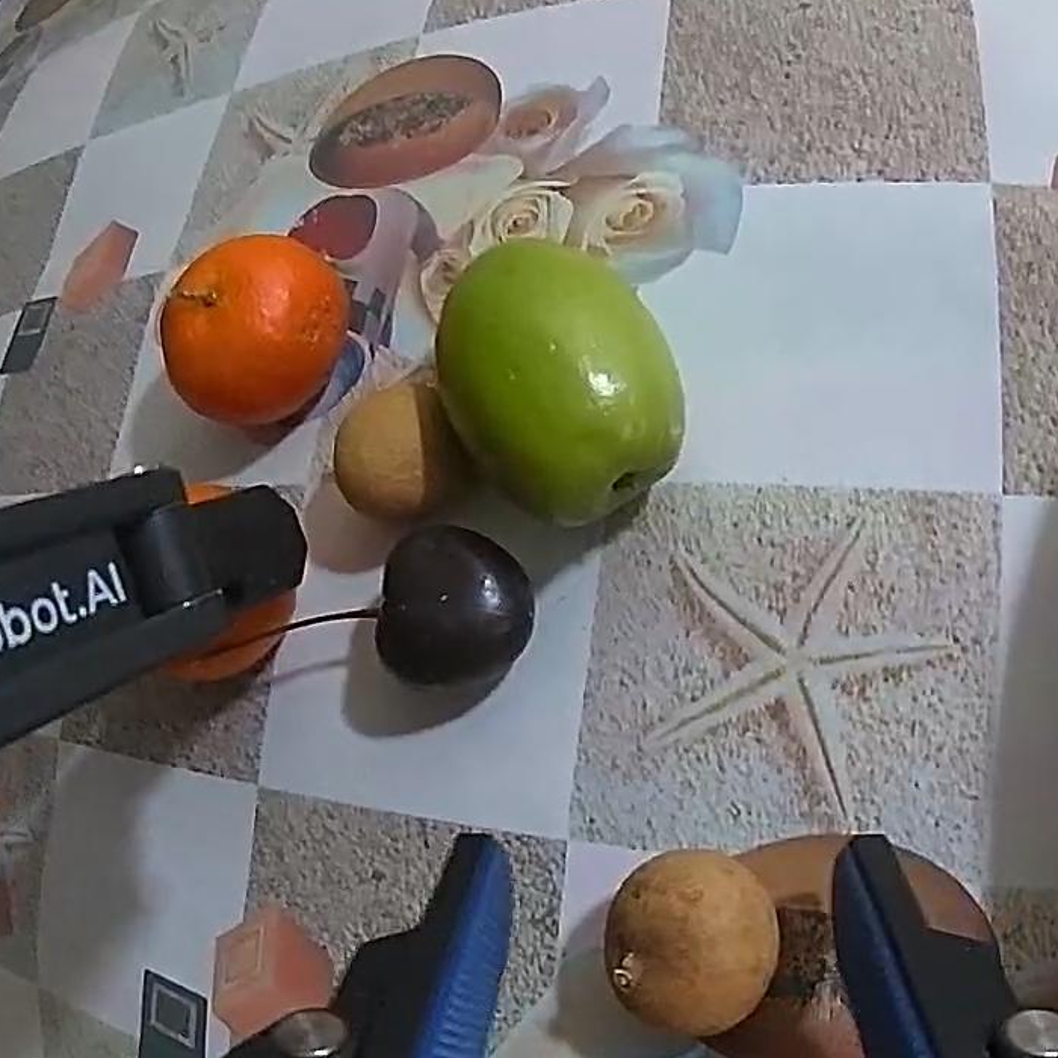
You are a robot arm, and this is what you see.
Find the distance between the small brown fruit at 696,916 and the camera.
117 mm or so.
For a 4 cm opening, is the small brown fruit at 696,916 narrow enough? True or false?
True
